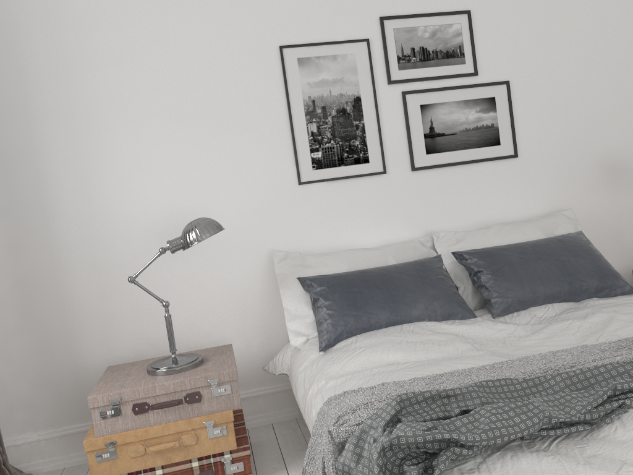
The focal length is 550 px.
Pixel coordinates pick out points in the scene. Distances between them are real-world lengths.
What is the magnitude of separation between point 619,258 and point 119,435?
3246 millimetres

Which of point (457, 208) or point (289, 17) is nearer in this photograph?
point (289, 17)

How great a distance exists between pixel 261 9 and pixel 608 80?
2313 millimetres

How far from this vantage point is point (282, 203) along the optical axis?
10.6 feet

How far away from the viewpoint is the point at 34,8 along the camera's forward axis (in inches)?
115

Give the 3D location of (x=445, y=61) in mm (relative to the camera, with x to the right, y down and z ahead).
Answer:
(796, -1086, 3385)

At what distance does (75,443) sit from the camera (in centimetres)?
303

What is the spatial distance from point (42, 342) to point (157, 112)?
1414 mm

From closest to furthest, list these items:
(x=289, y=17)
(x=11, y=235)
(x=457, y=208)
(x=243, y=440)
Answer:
(x=243, y=440) → (x=11, y=235) → (x=289, y=17) → (x=457, y=208)

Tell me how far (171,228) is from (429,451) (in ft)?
6.94

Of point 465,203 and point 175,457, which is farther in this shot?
point 465,203

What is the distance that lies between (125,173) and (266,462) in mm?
1713

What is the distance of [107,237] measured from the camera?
304 cm

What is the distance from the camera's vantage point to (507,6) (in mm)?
3463

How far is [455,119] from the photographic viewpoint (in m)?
3.41

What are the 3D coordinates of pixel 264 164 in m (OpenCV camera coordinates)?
(-0.30, -0.43, 3.19)

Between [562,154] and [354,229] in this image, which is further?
[562,154]

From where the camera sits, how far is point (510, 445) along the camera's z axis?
151 cm

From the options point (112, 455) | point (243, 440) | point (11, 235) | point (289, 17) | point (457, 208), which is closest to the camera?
point (112, 455)

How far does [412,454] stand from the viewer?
4.69ft

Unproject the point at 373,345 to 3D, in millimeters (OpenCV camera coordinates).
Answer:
(256, 488, 2481)

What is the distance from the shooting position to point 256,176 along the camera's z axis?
3.19 m

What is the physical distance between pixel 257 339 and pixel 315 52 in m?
1.72
